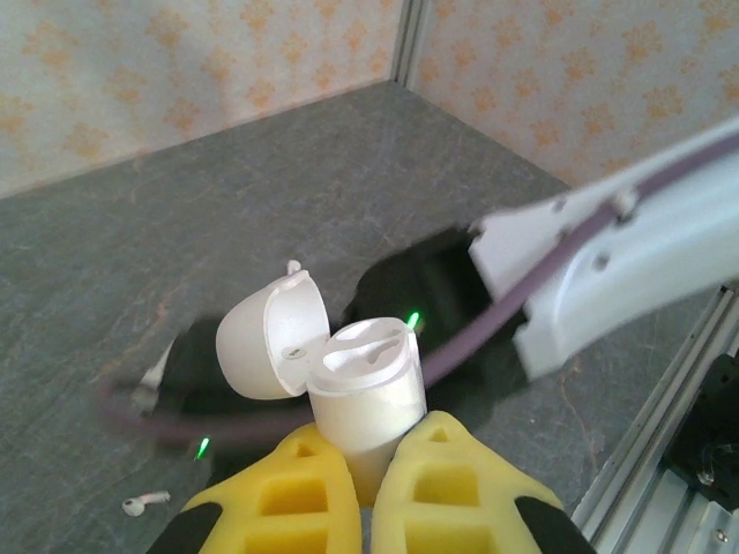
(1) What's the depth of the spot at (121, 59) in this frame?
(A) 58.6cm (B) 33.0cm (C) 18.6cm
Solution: A
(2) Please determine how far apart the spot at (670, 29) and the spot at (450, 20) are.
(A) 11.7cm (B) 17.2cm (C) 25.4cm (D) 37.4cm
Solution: D
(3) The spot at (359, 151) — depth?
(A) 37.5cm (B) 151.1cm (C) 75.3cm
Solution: C
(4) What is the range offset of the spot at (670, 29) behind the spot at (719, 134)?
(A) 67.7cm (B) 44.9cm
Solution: B
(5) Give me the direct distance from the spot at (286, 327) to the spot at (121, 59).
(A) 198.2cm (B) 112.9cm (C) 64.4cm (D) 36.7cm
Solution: C
